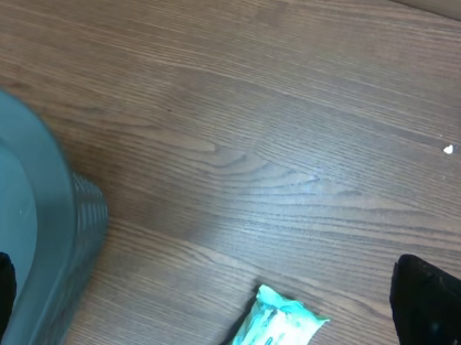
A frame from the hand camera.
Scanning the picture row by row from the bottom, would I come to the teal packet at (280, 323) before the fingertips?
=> yes
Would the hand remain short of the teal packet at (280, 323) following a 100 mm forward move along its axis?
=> yes
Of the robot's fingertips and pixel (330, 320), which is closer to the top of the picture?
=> the robot's fingertips
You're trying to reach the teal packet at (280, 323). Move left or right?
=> right
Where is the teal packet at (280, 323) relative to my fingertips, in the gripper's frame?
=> right: 90 mm, down: 270 mm, forward: 192 mm
